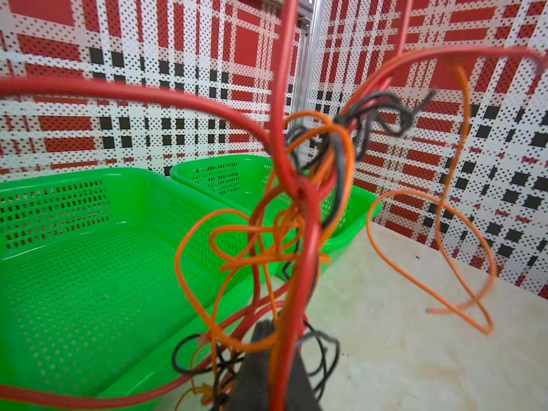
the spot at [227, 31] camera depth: 51 cm
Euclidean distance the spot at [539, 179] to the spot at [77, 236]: 81 cm
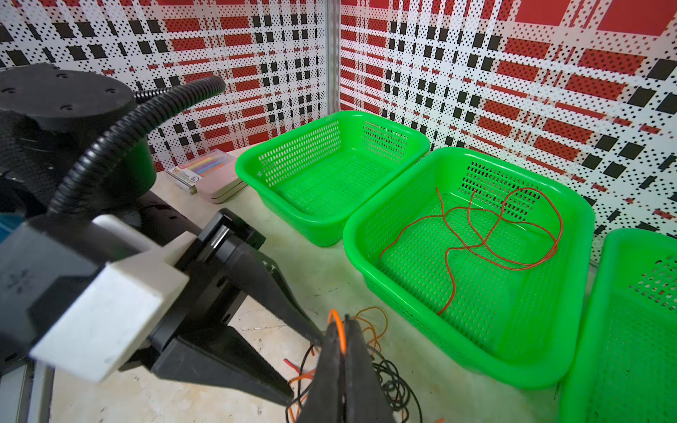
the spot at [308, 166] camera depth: 59 cm
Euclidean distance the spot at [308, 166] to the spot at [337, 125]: 13 cm
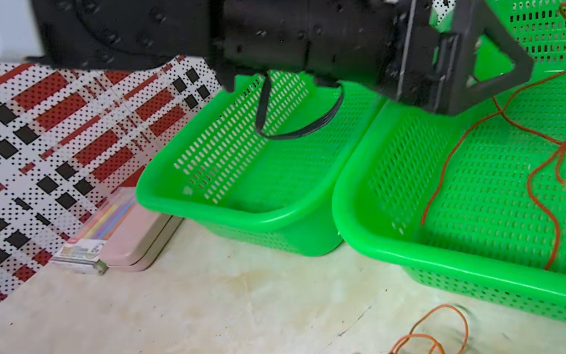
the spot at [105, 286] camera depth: 54 cm
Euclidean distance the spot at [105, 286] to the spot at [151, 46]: 40 cm
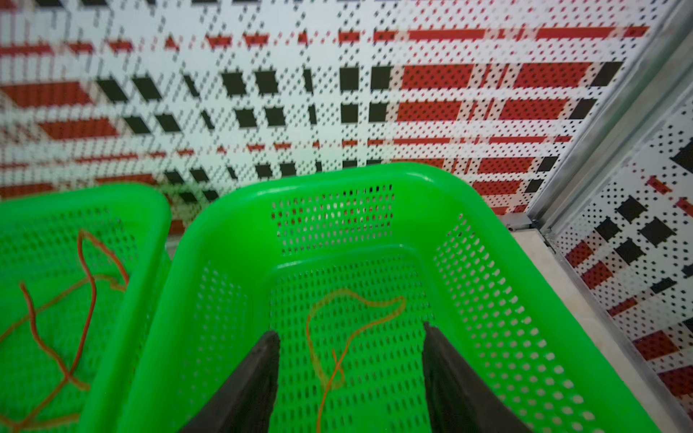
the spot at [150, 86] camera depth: 22 cm
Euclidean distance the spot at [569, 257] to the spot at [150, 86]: 54 cm
